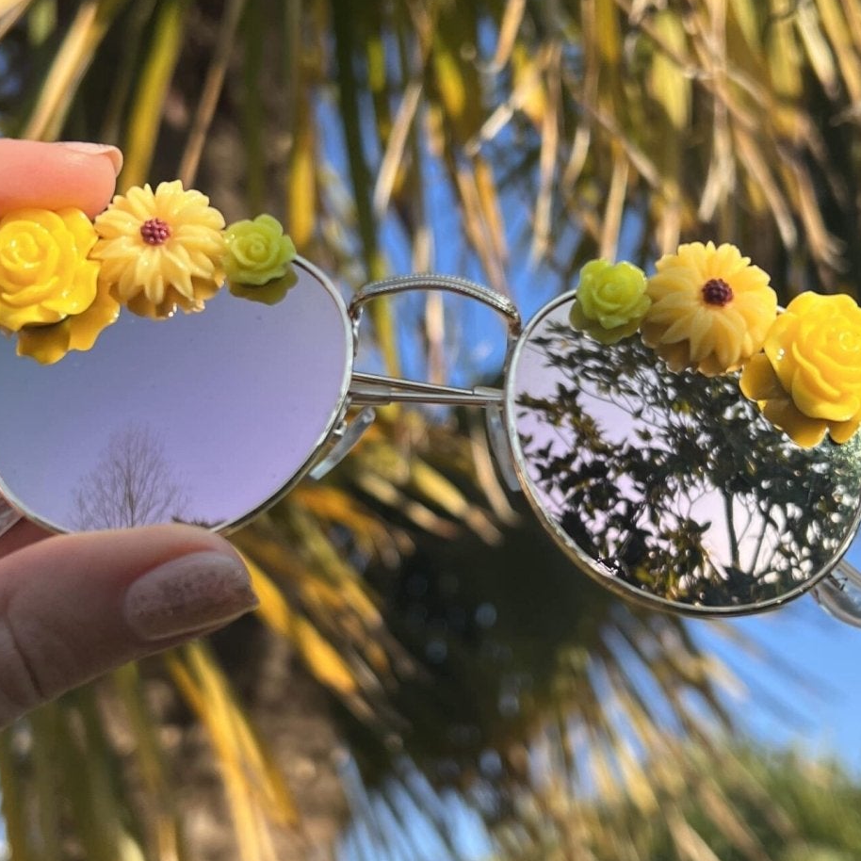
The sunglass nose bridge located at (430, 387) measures 25 mm across.
